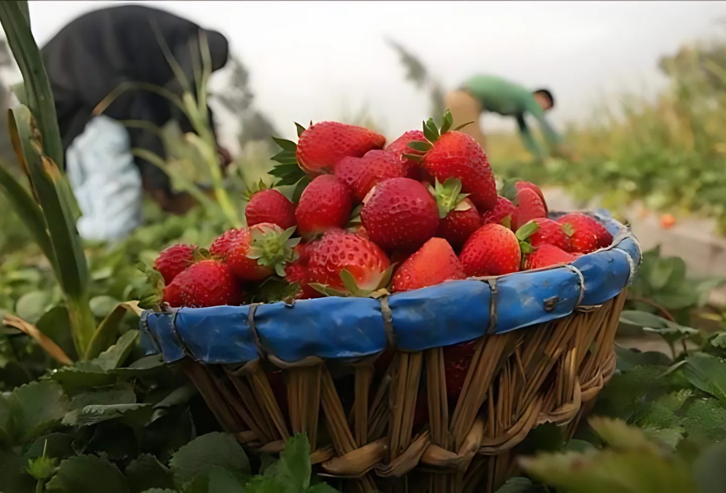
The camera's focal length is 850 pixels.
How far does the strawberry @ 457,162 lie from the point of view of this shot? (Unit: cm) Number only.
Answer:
44.5
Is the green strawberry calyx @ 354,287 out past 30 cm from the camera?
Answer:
yes
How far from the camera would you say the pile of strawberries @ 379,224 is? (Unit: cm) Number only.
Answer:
43.3
